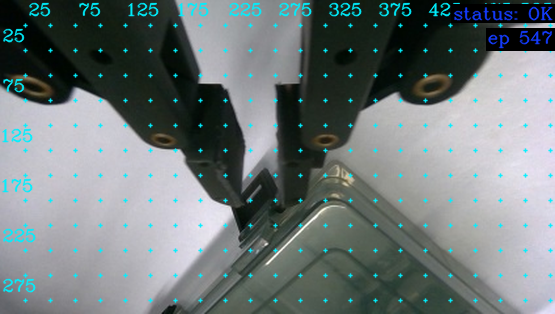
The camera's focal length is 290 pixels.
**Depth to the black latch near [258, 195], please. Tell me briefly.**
130 millimetres from the camera.

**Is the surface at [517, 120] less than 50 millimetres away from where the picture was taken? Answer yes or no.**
No

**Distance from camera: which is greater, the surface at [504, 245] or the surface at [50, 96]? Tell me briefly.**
The surface at [504, 245].

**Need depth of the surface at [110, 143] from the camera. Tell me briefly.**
I'd say 156 millimetres.

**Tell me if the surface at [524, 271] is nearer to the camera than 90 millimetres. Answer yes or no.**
No

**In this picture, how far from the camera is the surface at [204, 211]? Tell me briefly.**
It's 156 millimetres away.

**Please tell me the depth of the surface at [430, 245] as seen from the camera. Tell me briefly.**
It's 132 millimetres away.

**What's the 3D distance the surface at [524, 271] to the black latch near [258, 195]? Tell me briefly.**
About 127 millimetres, straight-line.

